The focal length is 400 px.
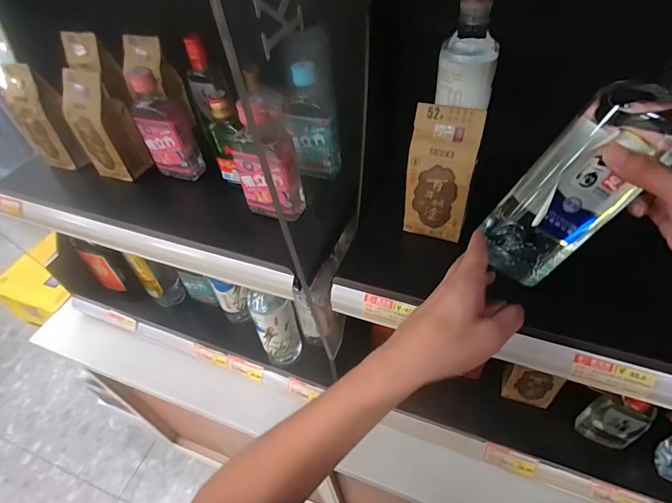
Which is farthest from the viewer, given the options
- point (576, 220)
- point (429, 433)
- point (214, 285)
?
point (214, 285)

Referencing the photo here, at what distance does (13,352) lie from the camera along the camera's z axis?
1614 millimetres

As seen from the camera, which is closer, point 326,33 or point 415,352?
point 415,352

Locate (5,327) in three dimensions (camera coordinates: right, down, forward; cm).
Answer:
(-135.8, 31.4, 164.3)

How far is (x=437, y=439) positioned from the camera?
1.992 ft

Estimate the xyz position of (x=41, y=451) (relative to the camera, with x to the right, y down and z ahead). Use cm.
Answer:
(-100.2, 68.3, 135.9)

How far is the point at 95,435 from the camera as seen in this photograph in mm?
1380

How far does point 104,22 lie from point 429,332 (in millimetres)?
755

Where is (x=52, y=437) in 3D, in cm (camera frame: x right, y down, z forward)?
(-98.4, 64.8, 138.5)

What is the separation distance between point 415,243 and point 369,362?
25.5cm

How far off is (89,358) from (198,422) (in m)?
0.524

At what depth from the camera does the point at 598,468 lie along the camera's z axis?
63.4 cm

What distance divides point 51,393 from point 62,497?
1.279 ft

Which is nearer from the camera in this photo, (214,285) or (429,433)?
(429,433)

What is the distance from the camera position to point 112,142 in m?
0.551

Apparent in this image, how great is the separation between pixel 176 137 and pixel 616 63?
618mm

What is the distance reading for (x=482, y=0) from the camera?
0.398m

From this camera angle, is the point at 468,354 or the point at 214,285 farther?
the point at 214,285

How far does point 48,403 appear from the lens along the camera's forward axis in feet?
4.772

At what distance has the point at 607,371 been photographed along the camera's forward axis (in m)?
0.355

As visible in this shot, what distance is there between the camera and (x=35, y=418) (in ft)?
4.739

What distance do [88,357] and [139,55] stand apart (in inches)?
21.58

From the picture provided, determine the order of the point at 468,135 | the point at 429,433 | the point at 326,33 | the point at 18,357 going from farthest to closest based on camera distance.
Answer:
the point at 18,357 > the point at 429,433 > the point at 326,33 > the point at 468,135
